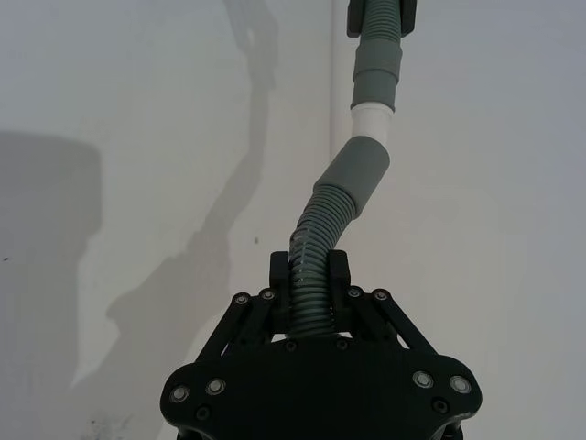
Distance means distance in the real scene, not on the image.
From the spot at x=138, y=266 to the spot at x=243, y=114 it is 141 millimeters.
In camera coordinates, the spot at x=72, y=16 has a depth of 177 millimeters.
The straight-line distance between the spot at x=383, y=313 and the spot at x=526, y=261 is 342 millimeters.
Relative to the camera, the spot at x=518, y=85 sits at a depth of 415 millimeters.
